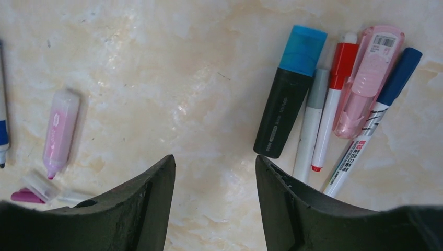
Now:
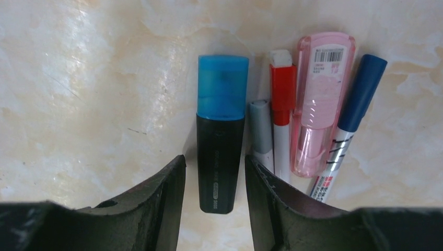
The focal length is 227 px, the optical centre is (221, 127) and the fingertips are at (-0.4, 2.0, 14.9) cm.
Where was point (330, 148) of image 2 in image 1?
[367, 117]
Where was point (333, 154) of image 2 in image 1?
[369, 122]
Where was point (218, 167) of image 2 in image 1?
[282, 111]
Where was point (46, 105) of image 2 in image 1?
[164, 41]
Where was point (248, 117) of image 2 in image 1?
[313, 78]
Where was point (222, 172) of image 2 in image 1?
[283, 119]
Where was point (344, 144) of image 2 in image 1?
[379, 114]
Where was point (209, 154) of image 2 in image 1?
[278, 100]
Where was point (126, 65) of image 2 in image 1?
[235, 24]
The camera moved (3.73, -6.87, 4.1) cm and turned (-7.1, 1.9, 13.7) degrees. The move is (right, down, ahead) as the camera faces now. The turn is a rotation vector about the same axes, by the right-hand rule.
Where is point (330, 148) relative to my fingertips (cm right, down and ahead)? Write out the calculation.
Same point in image 1: (367, 117)
Lens distortion: small
Without the rotation = (367, 117) rotated by (7.1, -1.9, -13.7) degrees = (350, 56)
Disparity in y = 56 − 148 = -92 px
Pixels from centre = 56 − 127 = -71 px
Depth = (focal length × move down − pixels from centre × move ahead) / disparity = (227 × (-6.87) − (-71) × 4.1) / (-92) = (-1559.49 − (-291.1)) / (-92) = -1268.39 / (-92) = 13.8 cm
Right of the camera = (x − centre x) × depth / focal length = (330 − 221) × 13.8 / 227 = 6.6 cm
Down from the camera = (y − centre y) × depth / focal length = (148 − 127) × 13.8 / 227 = 1.3 cm
From the fingertips = (right, down, depth) − fingertips = (6.6, 1.3, 13.8) − (-0.4, 2.0, 14.9) = (7.0, -0.7, -1.1) cm
Between the fingers? no
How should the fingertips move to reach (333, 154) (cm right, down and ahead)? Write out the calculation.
Same point in image 1: (369, 122)
Lens distortion: small
Without the rotation = (369, 122) rotated by (7.1, -1.9, -13.7) degrees = (353, 60)
Disparity in y = 60 − 154 = -94 px
Pixels from centre = 60 − 127 = -67 px
Depth = (focal length × move down − pixels from centre × move ahead) / disparity = (227 × (-6.87) − (-67) × 4.1) / (-94) = (-1559.49 − (-274.7)) / (-94) = -1284.79 / (-94) = 13.7 cm
Right of the camera = (x − centre x) × depth / focal length = (333 − 221) × 13.7 / 227 = 6.8 cm
Down from the camera = (y − centre y) × depth / focal length = (154 − 127) × 13.7 / 227 = 1.6 cm
From the fingertips = (right, down, depth) − fingertips = (6.8, 1.6, 13.7) − (-0.4, 2.0, 14.9) = (7.2, -0.4, -1.2) cm
Between the fingers? no
